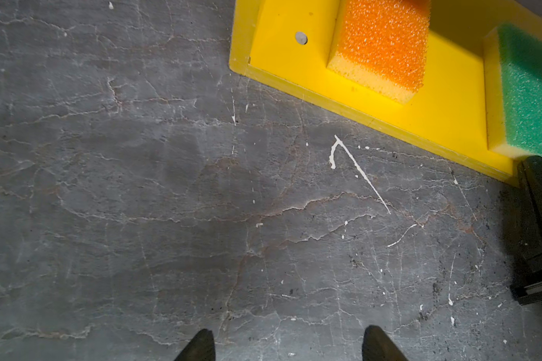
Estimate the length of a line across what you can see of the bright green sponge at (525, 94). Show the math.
Actual size ≈ 11.6 cm
Endpoints: (521, 29), (529, 155)
Apparent size = √((529 - 521)² + (155 - 29)²) = 126 px
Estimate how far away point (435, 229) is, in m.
0.208
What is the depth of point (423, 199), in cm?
20.9
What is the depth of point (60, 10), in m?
0.154
